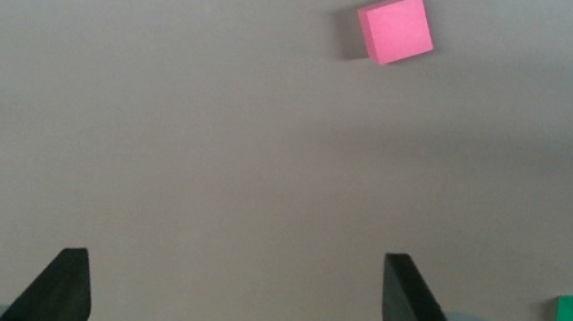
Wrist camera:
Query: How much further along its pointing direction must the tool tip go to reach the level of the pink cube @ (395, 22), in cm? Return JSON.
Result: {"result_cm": 37.1}
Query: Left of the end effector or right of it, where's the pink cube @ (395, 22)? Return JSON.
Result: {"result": "right"}
